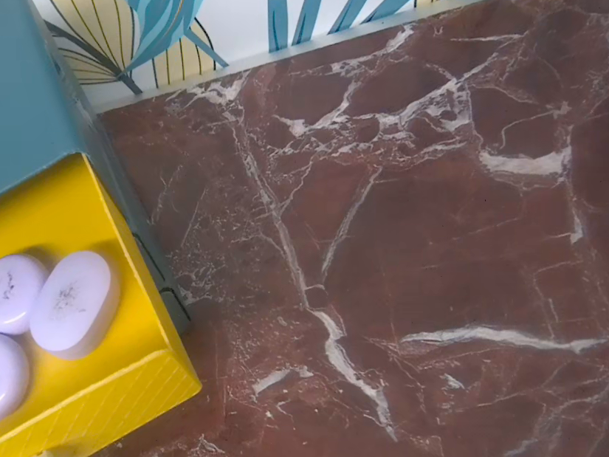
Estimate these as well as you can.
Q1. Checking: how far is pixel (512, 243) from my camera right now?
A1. That's 18.0 inches.

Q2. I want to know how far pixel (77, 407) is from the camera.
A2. About 7.9 inches from the camera.

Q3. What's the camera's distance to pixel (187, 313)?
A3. 17.1 inches.

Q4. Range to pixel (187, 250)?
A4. That's 18.9 inches.

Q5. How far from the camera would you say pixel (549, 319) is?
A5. It's about 16.7 inches away.

